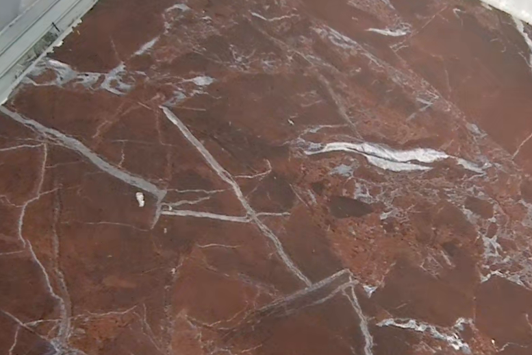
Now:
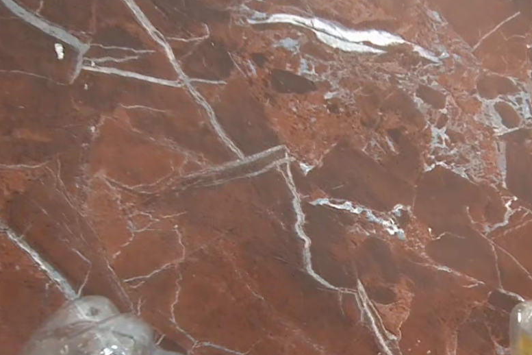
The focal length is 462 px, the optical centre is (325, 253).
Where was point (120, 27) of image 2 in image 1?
[193, 170]
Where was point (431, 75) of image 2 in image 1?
[476, 186]
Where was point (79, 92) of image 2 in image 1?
[160, 236]
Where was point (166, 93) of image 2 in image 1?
[236, 229]
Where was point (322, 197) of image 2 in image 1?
[387, 318]
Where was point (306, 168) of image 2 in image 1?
[369, 290]
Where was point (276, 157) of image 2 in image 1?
[341, 282]
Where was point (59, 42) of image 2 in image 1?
[140, 191]
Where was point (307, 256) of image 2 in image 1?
out of view
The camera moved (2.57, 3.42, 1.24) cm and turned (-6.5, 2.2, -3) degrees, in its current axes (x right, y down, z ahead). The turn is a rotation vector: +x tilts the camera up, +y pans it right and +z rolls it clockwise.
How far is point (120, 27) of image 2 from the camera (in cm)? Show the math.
In image 1: (193, 170)
Lens distortion: small, but non-square pixels can throw off triangulation
Depth ≈ 25.0 cm
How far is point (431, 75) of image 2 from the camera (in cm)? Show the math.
In image 1: (476, 186)
Lens distortion: small, but non-square pixels can throw off triangulation
Depth ≈ 29.6 cm
